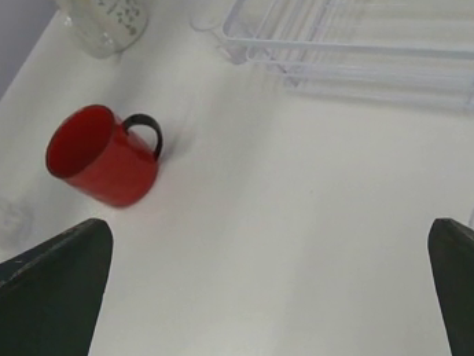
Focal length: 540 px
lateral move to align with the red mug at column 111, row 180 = left 17.1 cm
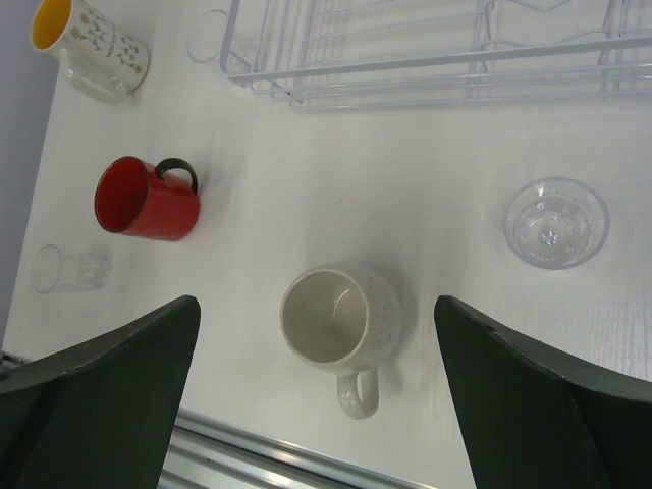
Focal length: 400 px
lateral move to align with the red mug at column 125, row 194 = left 23.8 cm
